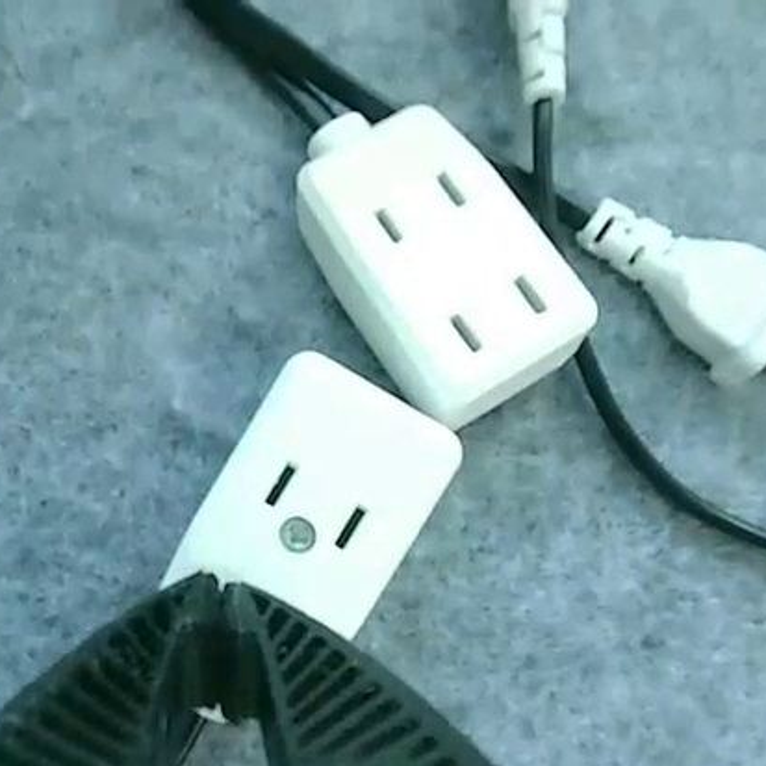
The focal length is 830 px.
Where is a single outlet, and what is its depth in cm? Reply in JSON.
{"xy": [318, 490], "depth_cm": 11.5}
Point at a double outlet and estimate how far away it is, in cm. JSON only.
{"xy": [442, 260], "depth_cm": 12.8}
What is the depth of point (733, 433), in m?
0.148
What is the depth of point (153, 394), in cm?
13.9
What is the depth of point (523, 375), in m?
0.128
